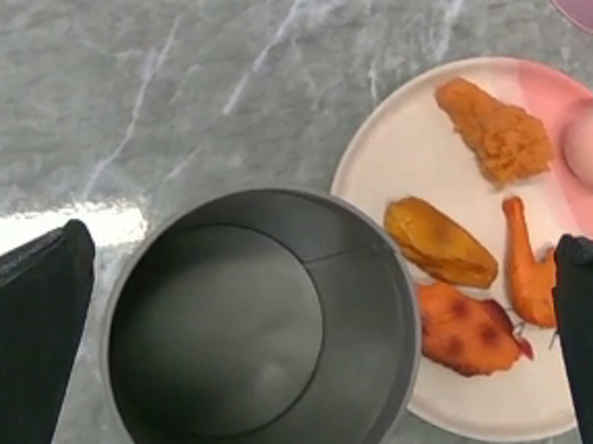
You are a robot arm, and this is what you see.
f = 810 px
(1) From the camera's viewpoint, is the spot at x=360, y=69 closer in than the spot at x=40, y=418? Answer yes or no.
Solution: no
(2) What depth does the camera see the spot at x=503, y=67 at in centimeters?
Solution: 45.0 centimetres
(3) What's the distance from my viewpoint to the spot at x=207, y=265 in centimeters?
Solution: 41.5 centimetres
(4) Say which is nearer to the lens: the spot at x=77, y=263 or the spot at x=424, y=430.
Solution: the spot at x=77, y=263
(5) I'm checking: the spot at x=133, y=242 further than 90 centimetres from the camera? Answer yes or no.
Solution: no
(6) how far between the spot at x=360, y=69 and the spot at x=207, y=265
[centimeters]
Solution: 13.8 centimetres
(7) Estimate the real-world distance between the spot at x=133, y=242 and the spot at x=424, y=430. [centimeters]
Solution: 18.1 centimetres
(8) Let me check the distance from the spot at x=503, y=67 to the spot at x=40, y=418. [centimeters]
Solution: 37.4 centimetres
